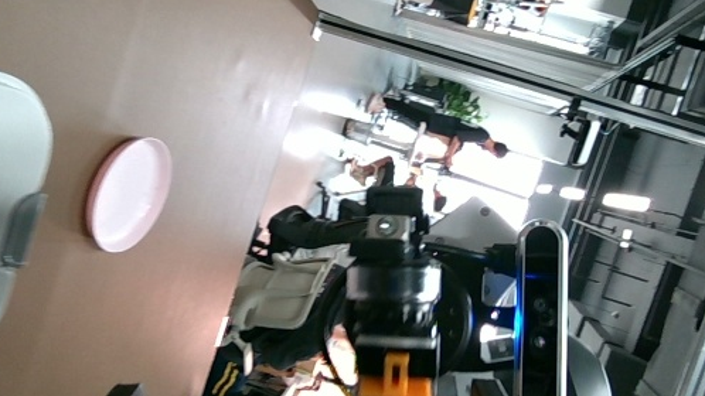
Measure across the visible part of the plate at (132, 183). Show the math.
Real size ≈ 18.3 cm
Opposite edges: (106, 249), (150, 137)
Size in pixels = √((150 − 106)² + (249 − 137)²) = 120 px
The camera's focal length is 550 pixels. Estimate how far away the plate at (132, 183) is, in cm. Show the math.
Depth = focal length × real size / size in pixels = 550 × 18.3 / 120 = 83.9 cm
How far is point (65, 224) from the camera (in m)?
0.739
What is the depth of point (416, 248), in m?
0.359
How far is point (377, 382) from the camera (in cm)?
33.3
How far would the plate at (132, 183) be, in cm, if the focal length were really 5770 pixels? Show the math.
Depth = focal length × real size / size in pixels = 5770 × 18.3 / 120 = 879.9 cm
